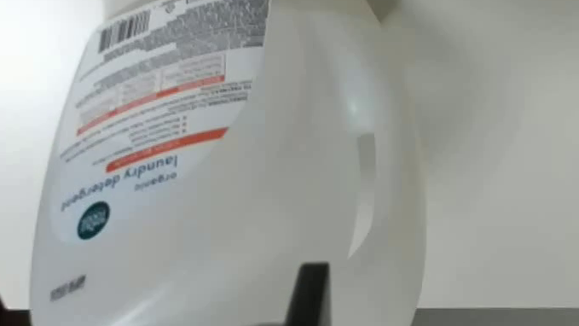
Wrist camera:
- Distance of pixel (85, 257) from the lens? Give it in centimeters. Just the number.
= 26.1
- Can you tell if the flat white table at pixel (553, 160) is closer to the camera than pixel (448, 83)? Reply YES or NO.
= NO.
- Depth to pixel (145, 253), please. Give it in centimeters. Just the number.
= 24.9
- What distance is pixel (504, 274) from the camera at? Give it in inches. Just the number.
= 25.2
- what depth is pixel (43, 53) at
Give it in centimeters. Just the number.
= 40.2
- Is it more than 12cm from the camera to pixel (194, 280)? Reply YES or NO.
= YES.
